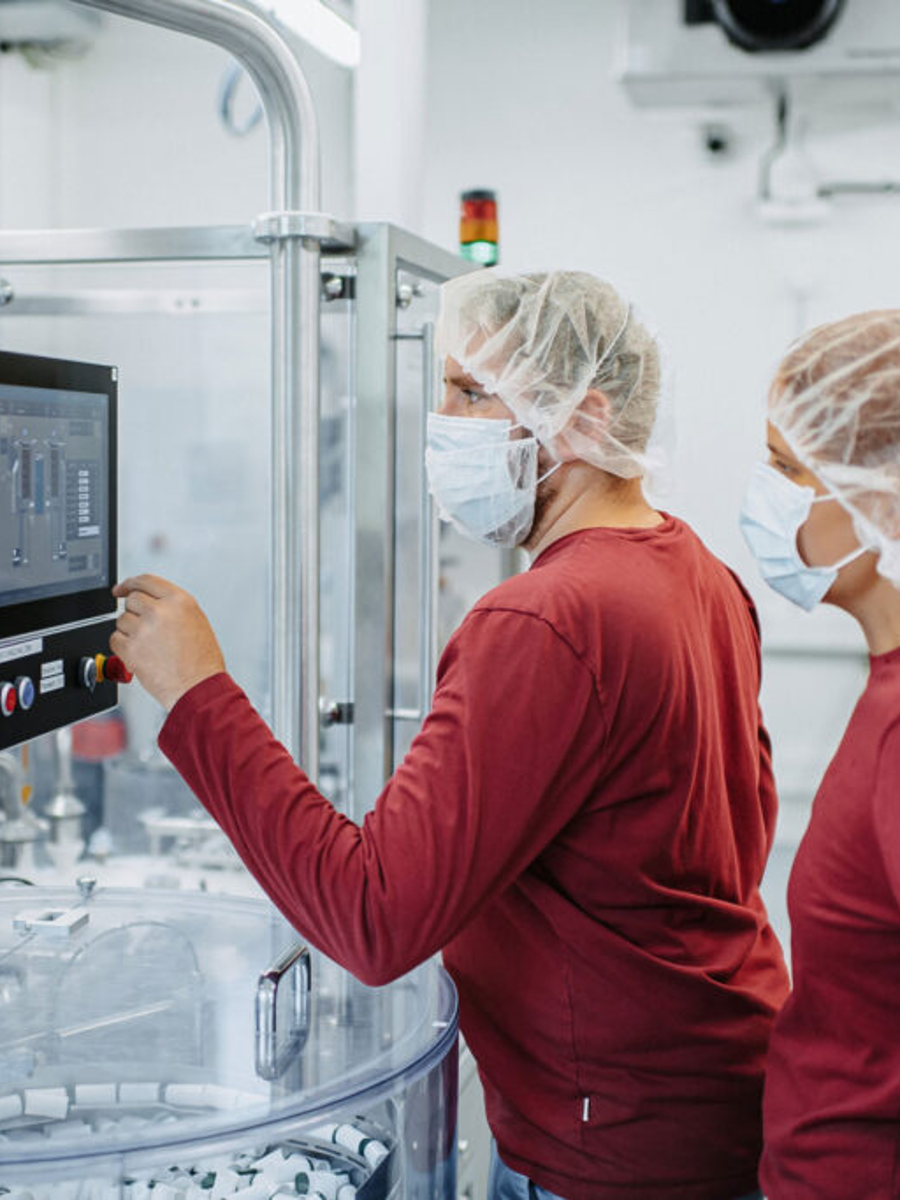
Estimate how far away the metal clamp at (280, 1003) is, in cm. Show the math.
Edges: (285, 950), (277, 1077)
Real size ≈ 11.1 cm
Apparent size = √((285 - 277)² + (1077 - 950)²) = 127 px
Focal length ≈ 1450 px
Distance = focal length · real size / apparent size = 1450 · 11.1 / 127 = 126.7 cm
